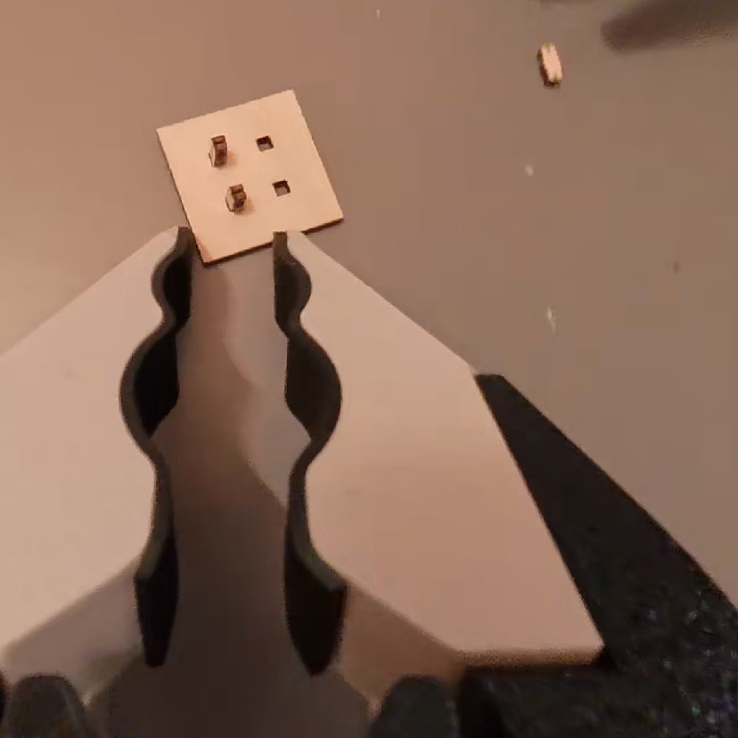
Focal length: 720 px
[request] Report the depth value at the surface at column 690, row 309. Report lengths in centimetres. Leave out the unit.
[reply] 17.4
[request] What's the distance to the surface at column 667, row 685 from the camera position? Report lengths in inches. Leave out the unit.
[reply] 2.7
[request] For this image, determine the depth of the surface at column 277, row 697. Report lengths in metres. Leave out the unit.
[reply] 0.141
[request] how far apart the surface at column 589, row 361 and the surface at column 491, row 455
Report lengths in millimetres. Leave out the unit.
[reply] 84
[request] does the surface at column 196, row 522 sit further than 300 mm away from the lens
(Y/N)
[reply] N
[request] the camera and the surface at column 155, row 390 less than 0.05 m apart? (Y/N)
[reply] N
